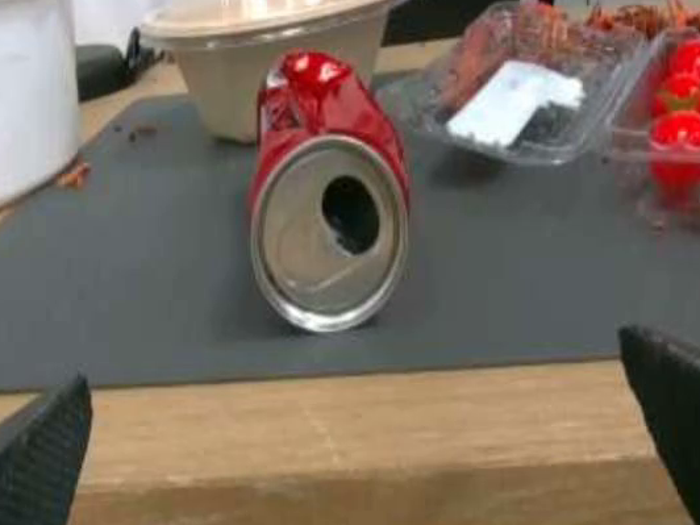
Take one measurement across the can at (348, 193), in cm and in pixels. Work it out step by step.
Real size ≈ 5.1 cm
Edge pixels: (250, 189), (408, 196)
Size in the image = √((408 − 250)² + (196 − 189)²) = 158 px
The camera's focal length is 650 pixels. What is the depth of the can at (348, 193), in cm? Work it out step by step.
Distance from the camera = focal length × real size ÷ size in the image = 650 × 5.1 ÷ 158 = 21.0 cm
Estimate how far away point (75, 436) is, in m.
0.111
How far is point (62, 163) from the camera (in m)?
0.410
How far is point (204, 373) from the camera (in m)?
0.217
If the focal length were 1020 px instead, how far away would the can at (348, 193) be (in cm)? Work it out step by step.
Distance from the camera = focal length × real size ÷ size in the image = 1020 × 5.1 ÷ 158 = 32.9 cm
